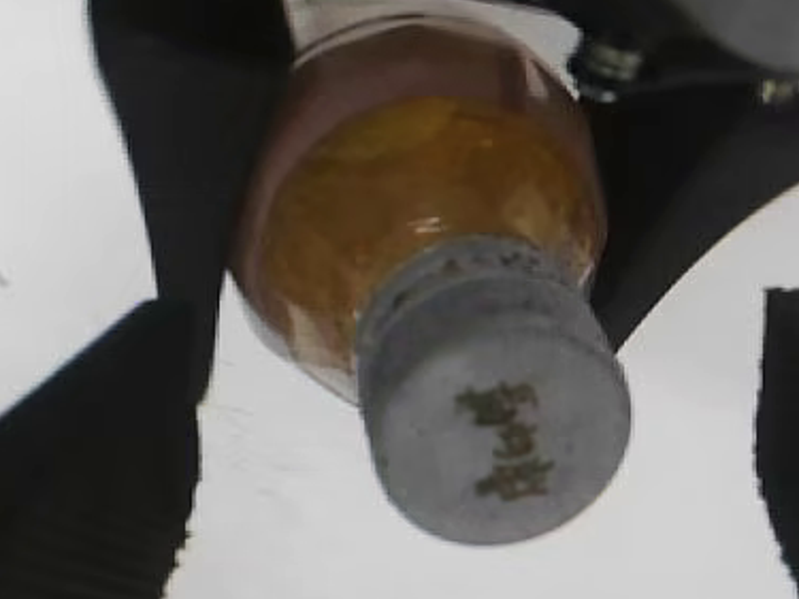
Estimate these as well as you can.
Operator: How wide is the bottle @ (422, 235), for grasping purposes?
a. 9.5 centimeters
b. 16.1 centimeters
c. 27.2 centimeters
d. 5.6 centimeters
Robot: d
Operator: How wide must the gripper open to fit around the grey cap @ (495, 395)?
a. 1.5 centimeters
b. 2.8 centimeters
Robot: b
Operator: From the camera, how far is the bottle @ (422, 235)?
a. 36.7 centimeters
b. 13.5 centimeters
c. 22.2 centimeters
d. 60.5 centimeters
Robot: b
Operator: Give the depth of the grey cap @ (495, 395) relative to the camera.
a. 11.2 centimeters
b. 5.3 centimeters
Robot: a
Operator: Taking depth into account, what's the distance between the grey cap @ (495, 395) and the bottle @ (422, 235)?
a. 5.2 centimeters
b. 2.9 centimeters
c. 1.6 centimeters
Robot: b
